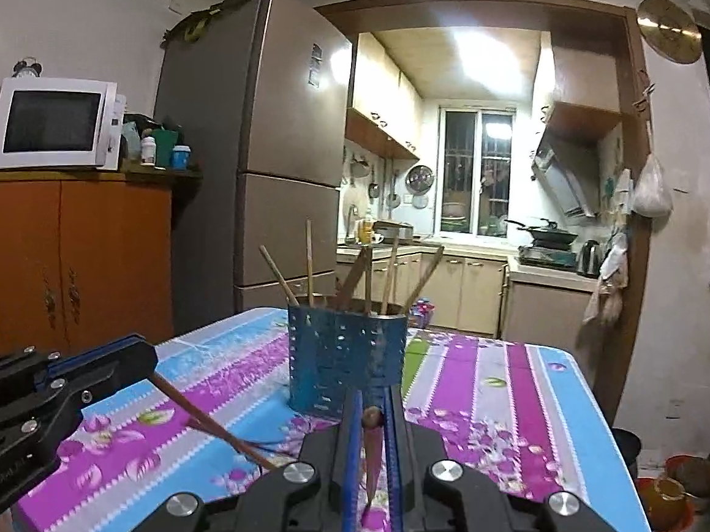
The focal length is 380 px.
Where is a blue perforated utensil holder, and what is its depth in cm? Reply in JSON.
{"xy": [339, 350], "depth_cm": 42.8}
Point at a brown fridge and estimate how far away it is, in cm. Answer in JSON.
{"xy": [256, 99], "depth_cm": 97.8}
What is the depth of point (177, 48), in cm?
110.5
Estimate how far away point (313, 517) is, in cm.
6.9
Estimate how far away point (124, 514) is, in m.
0.240
